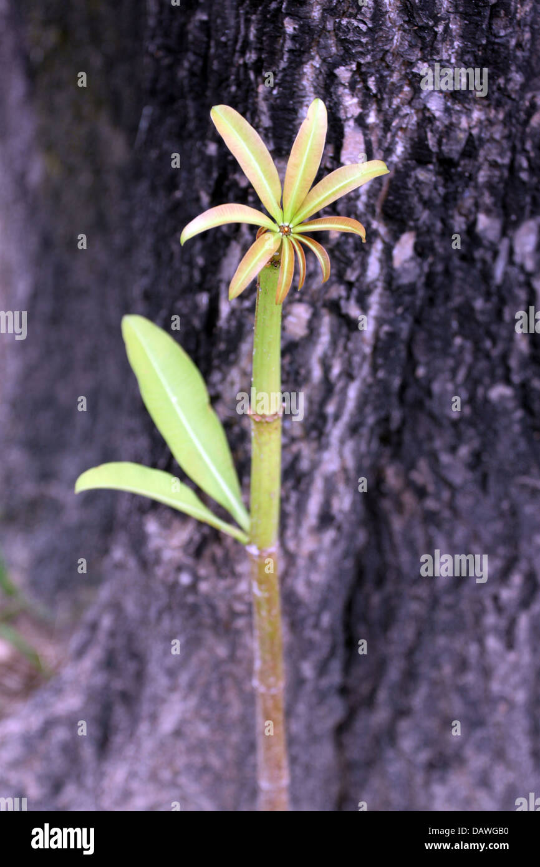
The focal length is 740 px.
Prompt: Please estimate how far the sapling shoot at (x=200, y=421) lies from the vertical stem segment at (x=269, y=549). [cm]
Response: About 4.6 centimetres.

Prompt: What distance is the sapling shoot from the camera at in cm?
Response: About 23.8 centimetres.

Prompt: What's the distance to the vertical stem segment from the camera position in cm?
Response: About 23.4 centimetres.

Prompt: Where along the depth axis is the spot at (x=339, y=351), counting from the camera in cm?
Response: About 25.7 centimetres.

